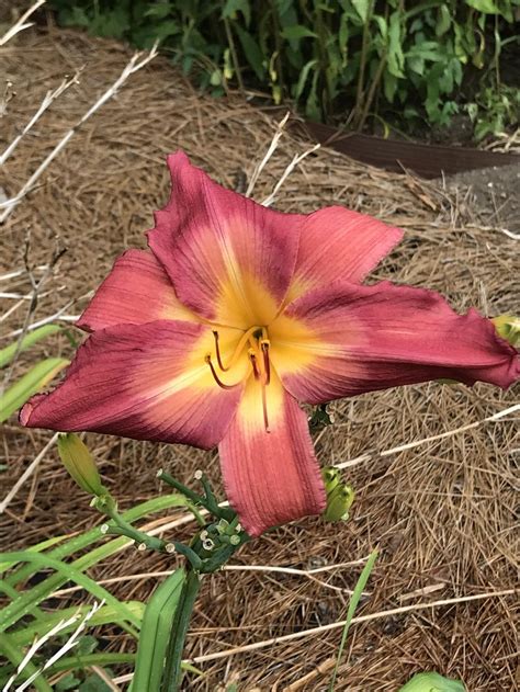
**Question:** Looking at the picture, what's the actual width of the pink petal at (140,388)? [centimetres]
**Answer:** 3.4 centimetres

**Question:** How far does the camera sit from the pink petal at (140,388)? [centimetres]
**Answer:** 34.9 centimetres

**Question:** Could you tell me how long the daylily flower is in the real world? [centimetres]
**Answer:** 14.4 centimetres

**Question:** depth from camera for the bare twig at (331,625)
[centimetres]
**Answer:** 55.9 centimetres

